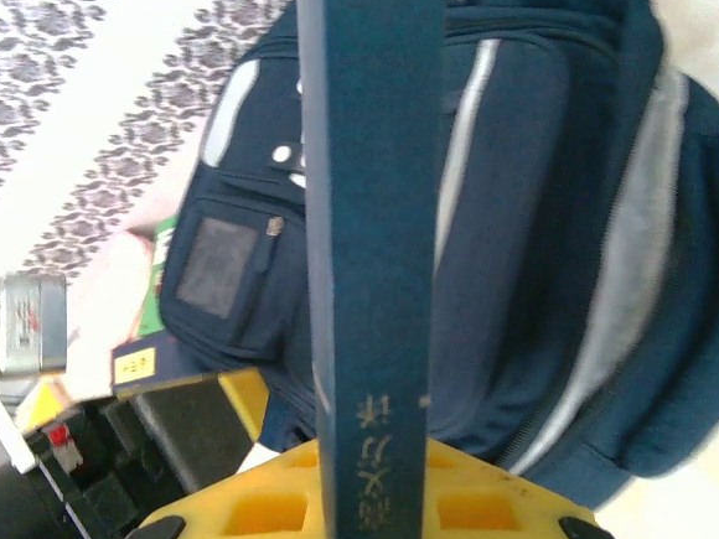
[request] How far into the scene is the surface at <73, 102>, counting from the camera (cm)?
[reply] ~51.7 cm
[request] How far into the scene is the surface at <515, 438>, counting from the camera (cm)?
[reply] ~23.1 cm
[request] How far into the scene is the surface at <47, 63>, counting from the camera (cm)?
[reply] ~48.2 cm
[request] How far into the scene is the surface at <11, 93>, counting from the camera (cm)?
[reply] ~49.3 cm
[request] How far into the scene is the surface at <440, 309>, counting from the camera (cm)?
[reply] ~25.9 cm
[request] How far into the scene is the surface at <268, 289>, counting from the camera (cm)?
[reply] ~36.5 cm
